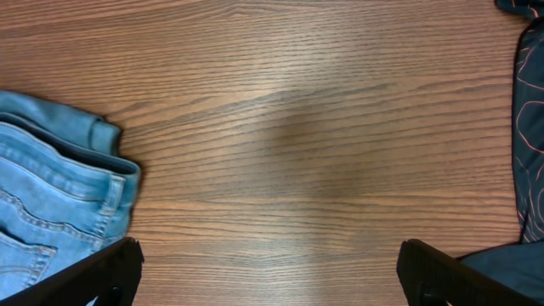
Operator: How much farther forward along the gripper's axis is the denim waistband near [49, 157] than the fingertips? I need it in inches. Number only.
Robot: 8
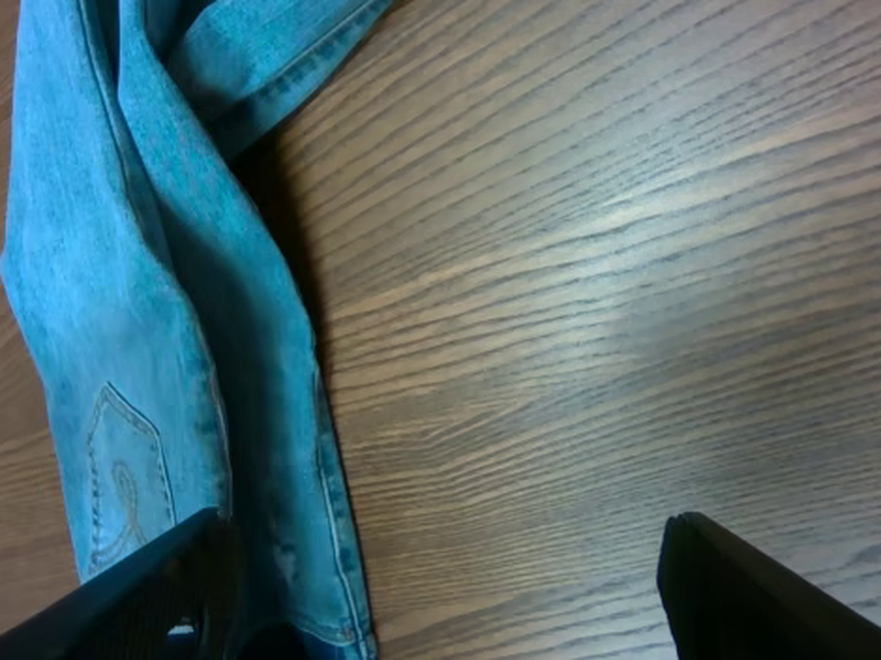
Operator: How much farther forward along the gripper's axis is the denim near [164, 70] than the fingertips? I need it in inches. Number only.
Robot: 8
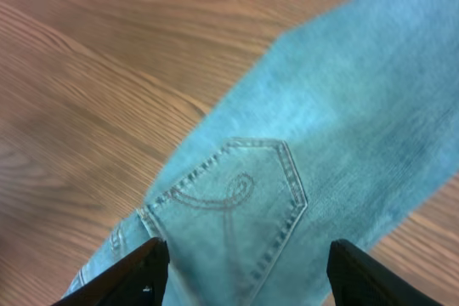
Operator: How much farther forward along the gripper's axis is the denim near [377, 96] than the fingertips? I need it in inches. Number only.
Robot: 7
